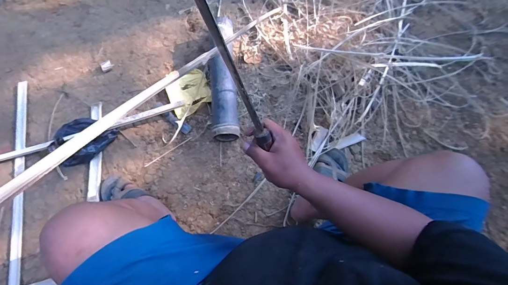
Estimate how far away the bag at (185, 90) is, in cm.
99.7
